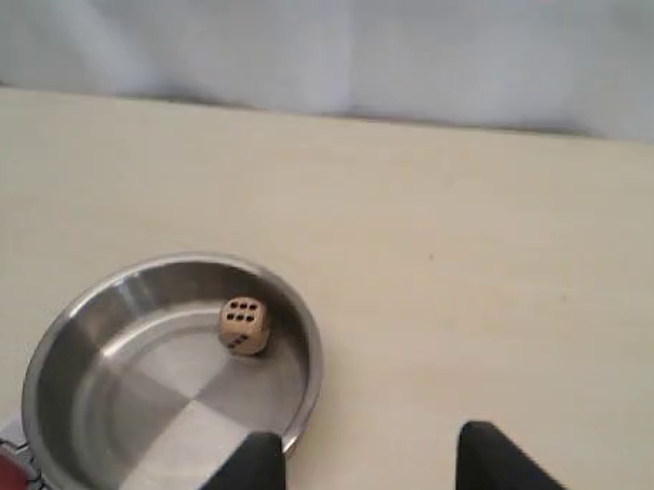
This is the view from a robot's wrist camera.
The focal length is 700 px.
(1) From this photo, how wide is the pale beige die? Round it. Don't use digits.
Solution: three centimetres
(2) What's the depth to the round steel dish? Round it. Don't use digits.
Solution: forty-four centimetres
